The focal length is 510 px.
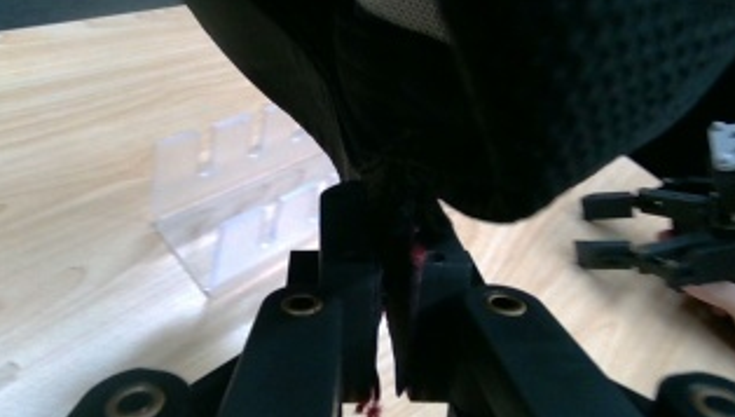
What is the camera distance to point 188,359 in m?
0.36

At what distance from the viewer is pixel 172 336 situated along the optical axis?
1.202ft

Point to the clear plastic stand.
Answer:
(237, 204)

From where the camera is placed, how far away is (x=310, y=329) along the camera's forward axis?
0.223 feet

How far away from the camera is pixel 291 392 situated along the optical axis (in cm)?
5.8

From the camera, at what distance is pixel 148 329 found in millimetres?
355

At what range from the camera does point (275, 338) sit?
0.217 ft

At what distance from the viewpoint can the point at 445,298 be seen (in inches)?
3.24
